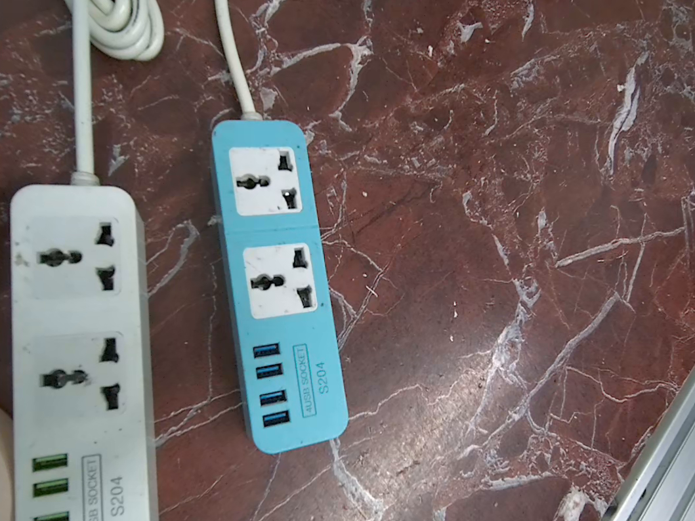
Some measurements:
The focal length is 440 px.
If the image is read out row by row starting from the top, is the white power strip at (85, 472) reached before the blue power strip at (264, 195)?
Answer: no
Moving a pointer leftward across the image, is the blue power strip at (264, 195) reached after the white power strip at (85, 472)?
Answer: no
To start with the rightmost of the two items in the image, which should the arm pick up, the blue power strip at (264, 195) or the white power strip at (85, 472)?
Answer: the blue power strip
